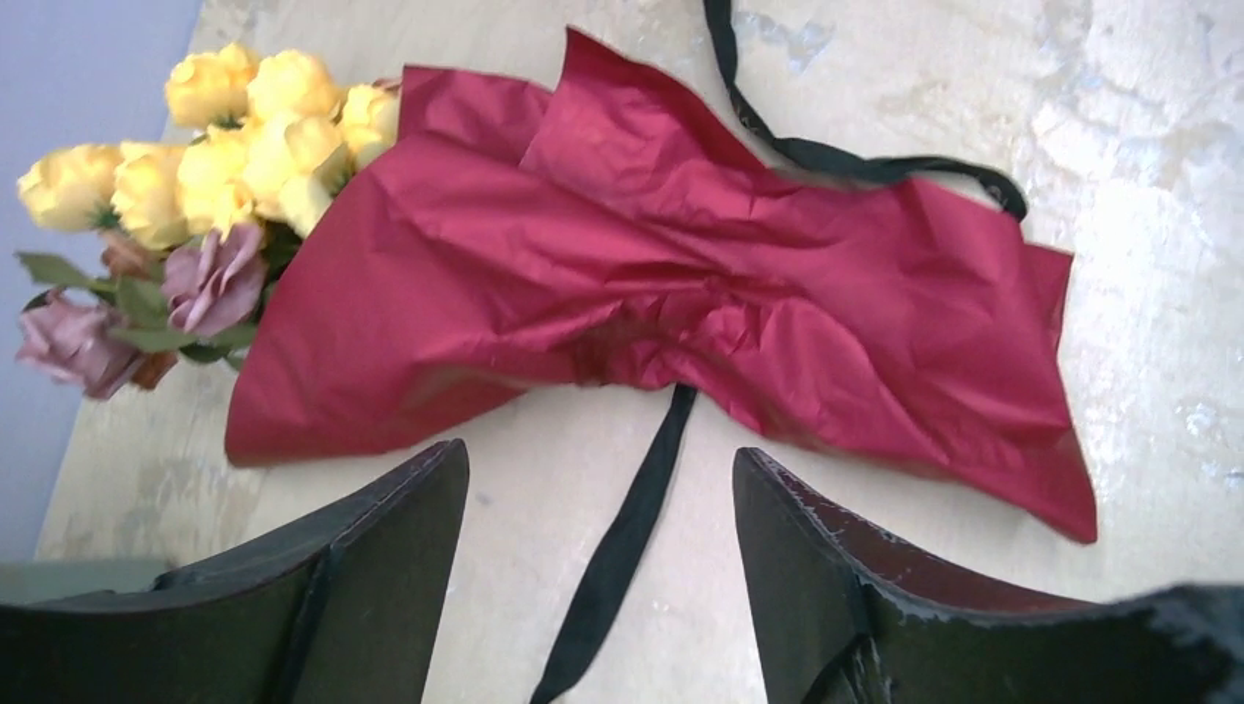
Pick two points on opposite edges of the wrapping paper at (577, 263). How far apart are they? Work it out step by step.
Real span ≈ 33.1 cm
Opposite edges: (308, 239), (1061, 307)
Span in pixels = √((1061 - 308)² + (307 - 239)²) = 756 px
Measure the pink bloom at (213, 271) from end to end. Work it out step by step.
Real span ≈ 4.1 cm
Opposite edges: (206, 237), (226, 327)
Span in pixels = √((226 - 206)² + (327 - 237)²) = 92 px
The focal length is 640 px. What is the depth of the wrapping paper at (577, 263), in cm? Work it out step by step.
Distance = focal length · real span / span in pixels = 640 · 33.1 / 756 = 28.0 cm
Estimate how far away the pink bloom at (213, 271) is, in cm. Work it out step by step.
Distance = focal length · real span / span in pixels = 640 · 4.1 / 92 = 28.5 cm
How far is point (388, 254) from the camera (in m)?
0.263
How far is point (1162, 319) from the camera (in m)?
0.274
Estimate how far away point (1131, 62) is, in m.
0.293
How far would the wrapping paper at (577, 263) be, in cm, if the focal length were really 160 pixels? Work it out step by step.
Distance = focal length · real span / span in pixels = 160 · 33.1 / 756 = 7.0 cm
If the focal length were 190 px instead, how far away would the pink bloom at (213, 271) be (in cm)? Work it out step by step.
Distance = focal length · real span / span in pixels = 190 · 4.1 / 92 = 8.5 cm
